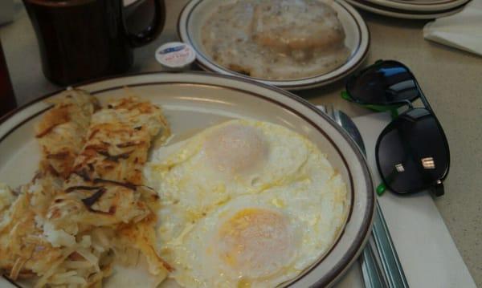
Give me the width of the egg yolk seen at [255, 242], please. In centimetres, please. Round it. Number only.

4

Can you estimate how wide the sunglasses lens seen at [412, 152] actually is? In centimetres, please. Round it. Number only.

6

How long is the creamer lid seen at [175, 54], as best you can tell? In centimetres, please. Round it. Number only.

3

